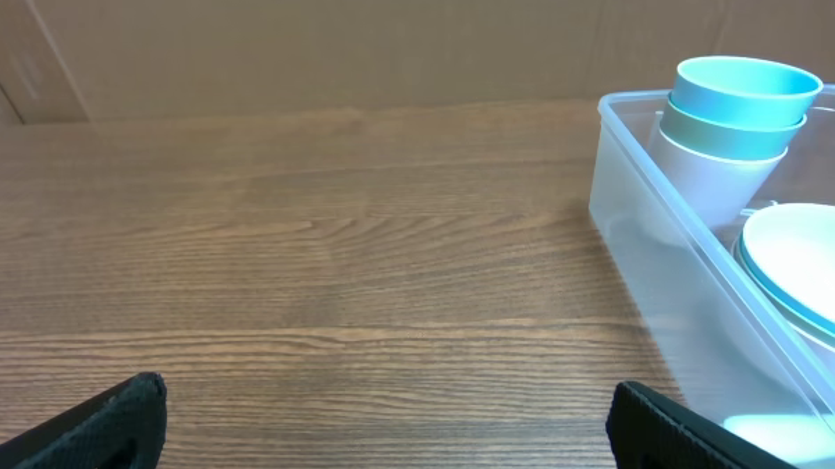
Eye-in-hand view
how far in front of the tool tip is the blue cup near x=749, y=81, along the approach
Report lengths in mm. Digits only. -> 243
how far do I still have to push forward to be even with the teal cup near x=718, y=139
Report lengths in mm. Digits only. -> 204
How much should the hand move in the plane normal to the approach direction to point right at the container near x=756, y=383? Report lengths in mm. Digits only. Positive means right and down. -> (+160, +71)
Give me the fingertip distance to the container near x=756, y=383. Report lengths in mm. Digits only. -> 190
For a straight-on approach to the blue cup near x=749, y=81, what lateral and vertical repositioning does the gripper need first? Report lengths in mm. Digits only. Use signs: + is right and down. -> (+239, -34)
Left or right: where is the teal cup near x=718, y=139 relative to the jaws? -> right
